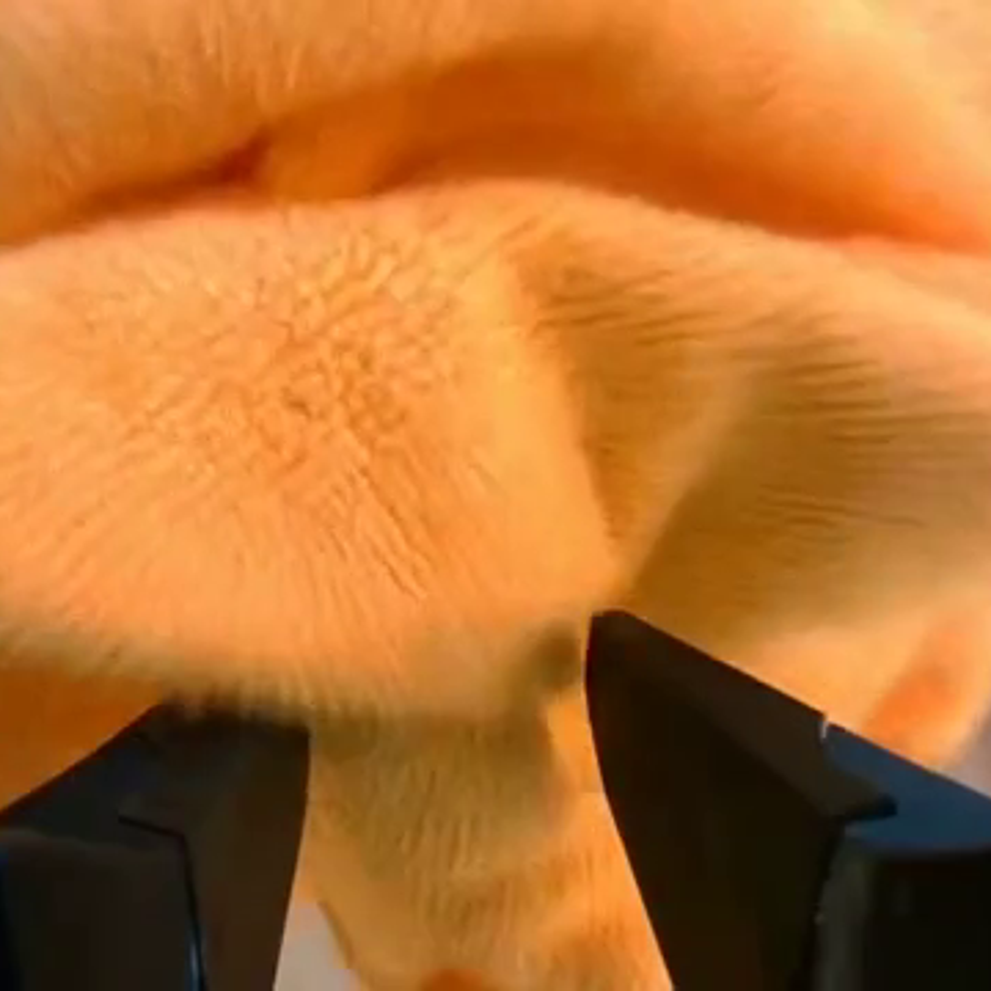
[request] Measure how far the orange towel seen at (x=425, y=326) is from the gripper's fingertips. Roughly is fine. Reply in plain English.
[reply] Right now, the orange towel seen at (x=425, y=326) is 4 centimeters from the gripper tips.
